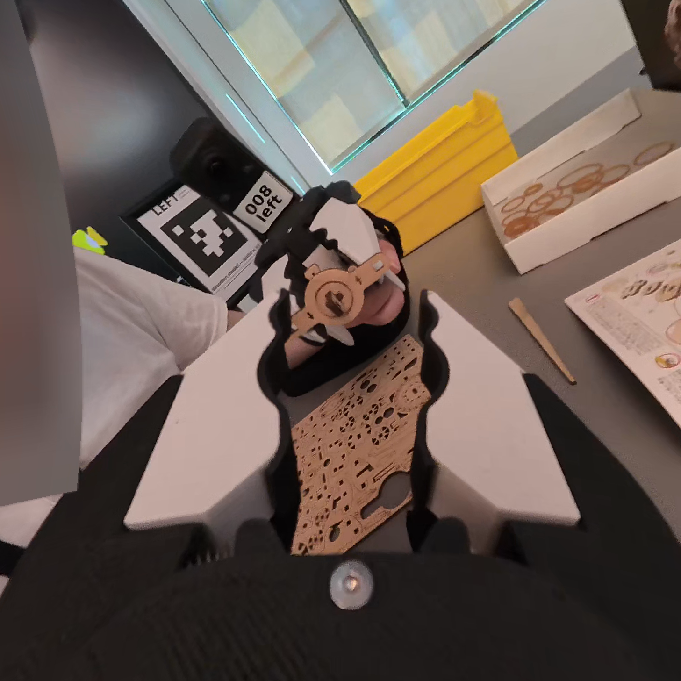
d(the white cardboard tray near 628,209, the perforated tan wooden parts sheet near 361,447) - 27.0 centimetres
camera range to the perforated tan wooden parts sheet near 361,447 - 29.6 centimetres
viewer distance to the white cardboard tray near 628,209 - 26.7 centimetres
farthest of the yellow plastic bin near 438,184 and pixel 446,10 - pixel 446,10
range to pixel 345,146 - 266.9 centimetres
